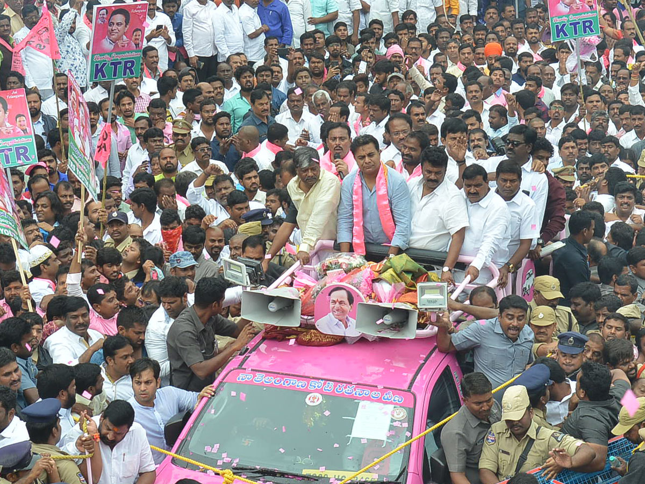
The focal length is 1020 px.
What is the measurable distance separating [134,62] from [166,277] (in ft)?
13.2

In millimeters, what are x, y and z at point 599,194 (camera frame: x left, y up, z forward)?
(-3387, 575, 12469)

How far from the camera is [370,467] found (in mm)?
6352

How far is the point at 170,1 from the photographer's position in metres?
18.5

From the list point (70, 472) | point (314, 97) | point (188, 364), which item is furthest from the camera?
point (314, 97)

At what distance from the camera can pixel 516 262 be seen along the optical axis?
357 inches

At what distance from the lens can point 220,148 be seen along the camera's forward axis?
45.5 feet

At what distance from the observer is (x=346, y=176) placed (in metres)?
9.06

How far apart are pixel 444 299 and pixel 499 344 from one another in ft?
3.06

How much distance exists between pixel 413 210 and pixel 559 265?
2.35 metres

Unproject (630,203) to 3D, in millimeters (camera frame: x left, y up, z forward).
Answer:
(-3494, 436, 11562)

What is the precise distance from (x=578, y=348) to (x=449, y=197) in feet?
5.34

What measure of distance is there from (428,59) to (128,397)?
12624 millimetres

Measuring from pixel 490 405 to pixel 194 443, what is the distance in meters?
1.96

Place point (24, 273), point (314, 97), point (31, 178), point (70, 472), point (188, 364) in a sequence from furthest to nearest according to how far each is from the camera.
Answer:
point (314, 97) > point (31, 178) > point (24, 273) > point (188, 364) > point (70, 472)

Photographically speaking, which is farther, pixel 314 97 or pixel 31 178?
pixel 314 97

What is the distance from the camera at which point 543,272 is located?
10383 millimetres

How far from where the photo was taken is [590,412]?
673 cm

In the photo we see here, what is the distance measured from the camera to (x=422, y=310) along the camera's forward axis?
22.9 ft

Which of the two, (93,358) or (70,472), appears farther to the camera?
(93,358)

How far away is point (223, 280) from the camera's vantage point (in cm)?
808

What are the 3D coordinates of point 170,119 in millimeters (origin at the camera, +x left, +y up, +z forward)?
(2275, 1833, 15227)
